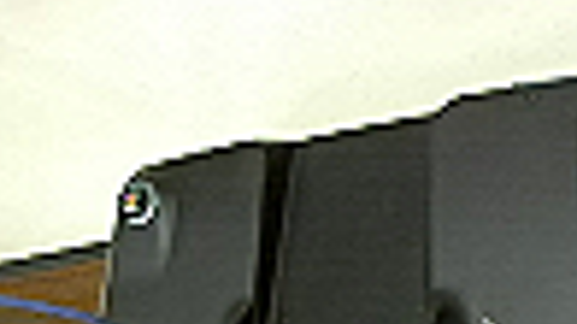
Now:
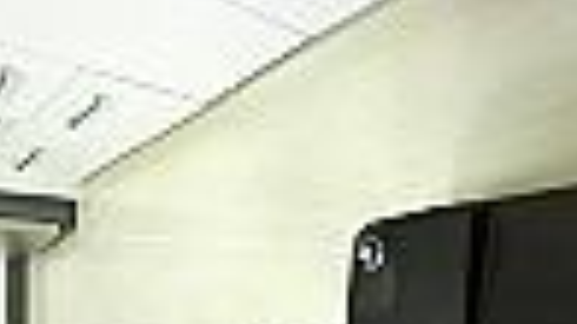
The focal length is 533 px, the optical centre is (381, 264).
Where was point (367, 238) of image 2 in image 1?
[137, 186]
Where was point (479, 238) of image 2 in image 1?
[278, 183]
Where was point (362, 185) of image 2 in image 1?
[150, 149]
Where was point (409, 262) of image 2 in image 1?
[187, 215]
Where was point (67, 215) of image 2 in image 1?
out of view
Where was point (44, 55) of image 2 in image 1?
out of view
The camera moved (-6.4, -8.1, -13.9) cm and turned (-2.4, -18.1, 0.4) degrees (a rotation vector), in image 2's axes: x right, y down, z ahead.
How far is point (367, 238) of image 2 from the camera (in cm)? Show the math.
Same point in image 1: (137, 186)
Lens distortion: small
Corrected for the turn = (137, 186) rotated by (2.4, 18.1, -0.4) degrees = (319, 172)
Parallax in y = 172 - 238 = -66 px
Pixels from centre = 172 - 264 = -92 px
Depth = (focal length × move down - pixels from centre × move ahead) / parallax = (533 × (-8.1) - (-92) × (-13.9)) / (-66) = (-4317.3 - 1278.8) / (-66) = -5596.1 / (-66) = 84.8 cm
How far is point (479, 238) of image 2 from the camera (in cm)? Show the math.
Same point in image 1: (278, 183)
Lens distortion: small
Corrected for the turn = (278, 183) rotated by (2.4, 18.1, -0.4) degrees = (447, 161)
Parallax in y = 161 - 238 = -77 px
Pixels from centre = 161 - 264 = -103 px
Depth = (focal length × move down - pixels from centre × move ahead) / parallax = (533 × (-8.1) - (-103) × (-13.9)) / (-77) = (-4317.3 - 1431.7) / (-77) = -5749 / (-77) = 74.7 cm
